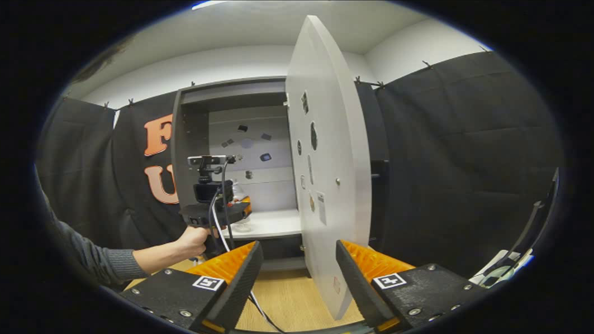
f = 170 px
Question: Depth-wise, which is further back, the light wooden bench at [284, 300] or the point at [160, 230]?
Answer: The point at [160, 230] is more distant.

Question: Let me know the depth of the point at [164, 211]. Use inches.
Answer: Roughly 31.8 inches from the viewpoint.

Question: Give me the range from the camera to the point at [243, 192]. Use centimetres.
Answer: Maybe 79.3 centimetres.

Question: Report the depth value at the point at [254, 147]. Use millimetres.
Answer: 801 millimetres.

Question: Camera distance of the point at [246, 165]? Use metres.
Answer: 0.796 metres, roughly.

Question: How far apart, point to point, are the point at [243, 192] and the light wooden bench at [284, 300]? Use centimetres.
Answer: Approximately 59.1 centimetres.

